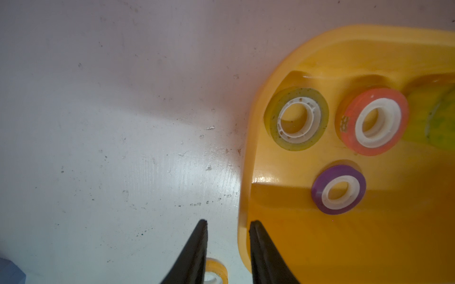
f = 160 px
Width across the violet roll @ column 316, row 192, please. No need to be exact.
about 5 centimetres
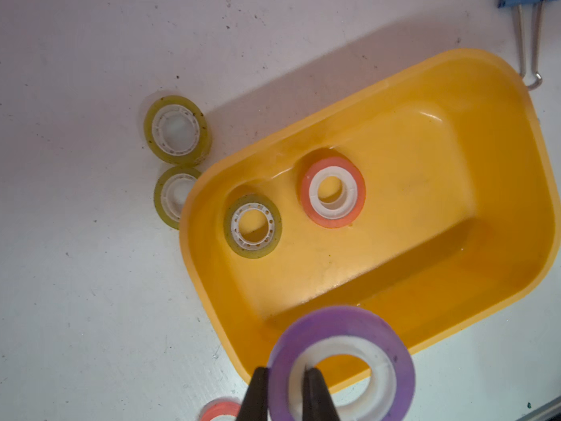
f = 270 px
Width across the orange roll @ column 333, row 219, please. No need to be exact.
about 5 centimetres
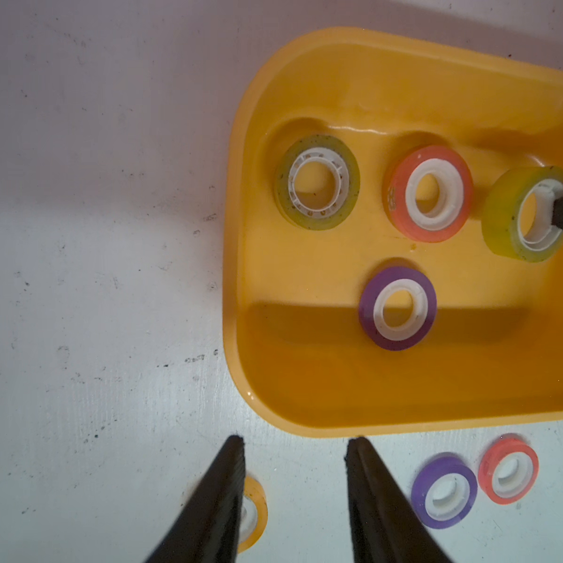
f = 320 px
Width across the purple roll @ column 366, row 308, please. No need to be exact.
about 5 centimetres
